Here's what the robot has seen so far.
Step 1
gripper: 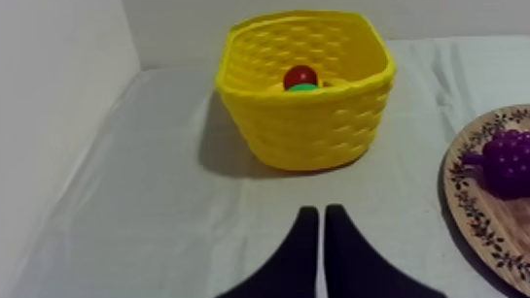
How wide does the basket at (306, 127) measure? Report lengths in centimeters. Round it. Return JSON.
{"value_cm": 18}
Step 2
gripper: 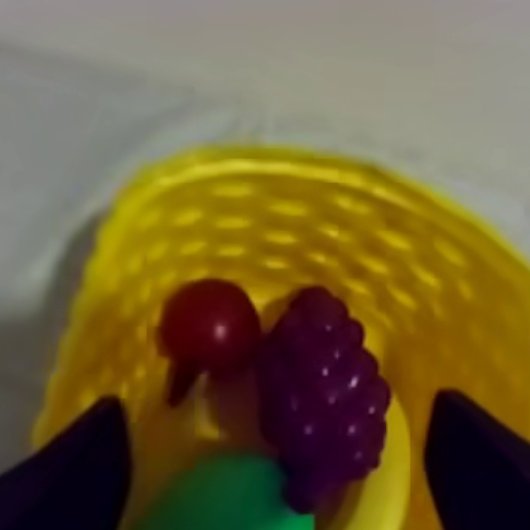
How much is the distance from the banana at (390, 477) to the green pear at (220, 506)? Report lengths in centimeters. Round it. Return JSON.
{"value_cm": 9}
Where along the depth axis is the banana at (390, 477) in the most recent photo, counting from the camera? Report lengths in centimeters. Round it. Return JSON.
{"value_cm": 28}
